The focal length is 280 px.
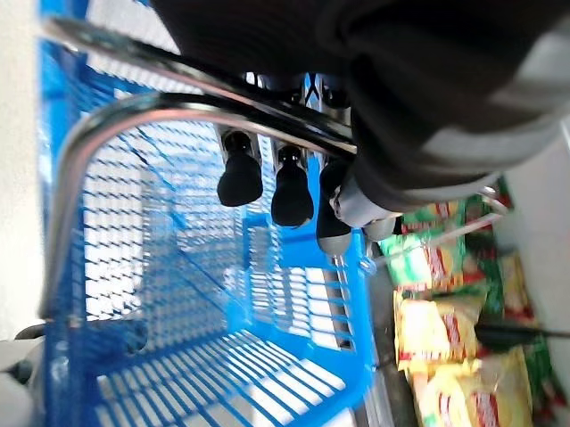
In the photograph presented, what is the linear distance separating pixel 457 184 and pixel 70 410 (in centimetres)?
22.1

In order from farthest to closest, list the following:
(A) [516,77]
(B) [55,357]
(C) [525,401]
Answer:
(C) [525,401], (B) [55,357], (A) [516,77]

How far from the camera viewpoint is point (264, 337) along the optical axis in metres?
0.373

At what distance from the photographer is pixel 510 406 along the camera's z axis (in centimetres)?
56.1

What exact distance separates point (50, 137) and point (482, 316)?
0.869 metres

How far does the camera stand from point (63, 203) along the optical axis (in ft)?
0.328

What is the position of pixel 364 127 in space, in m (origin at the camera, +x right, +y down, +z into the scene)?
(0.019, -0.021, 0.069)

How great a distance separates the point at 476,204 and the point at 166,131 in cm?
73.9

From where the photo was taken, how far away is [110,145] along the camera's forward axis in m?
0.276

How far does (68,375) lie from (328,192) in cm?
17.7

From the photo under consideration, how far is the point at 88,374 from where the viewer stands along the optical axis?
23.0 cm

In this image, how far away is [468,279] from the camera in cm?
69.0

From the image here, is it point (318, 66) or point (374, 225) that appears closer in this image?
point (318, 66)

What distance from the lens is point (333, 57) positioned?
6.9 cm

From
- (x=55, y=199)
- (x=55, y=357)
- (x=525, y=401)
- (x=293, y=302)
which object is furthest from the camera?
(x=525, y=401)

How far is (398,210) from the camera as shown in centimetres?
8.5

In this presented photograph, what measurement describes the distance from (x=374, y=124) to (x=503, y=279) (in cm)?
85.8

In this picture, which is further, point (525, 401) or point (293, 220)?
point (525, 401)

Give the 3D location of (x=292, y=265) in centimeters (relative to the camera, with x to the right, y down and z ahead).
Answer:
(1.0, 7.1, 37.6)

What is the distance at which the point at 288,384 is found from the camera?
0.984 ft

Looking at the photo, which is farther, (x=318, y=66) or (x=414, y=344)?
(x=414, y=344)

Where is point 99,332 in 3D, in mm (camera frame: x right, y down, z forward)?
(-165, 107, 247)

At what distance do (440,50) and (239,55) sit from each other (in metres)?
0.048
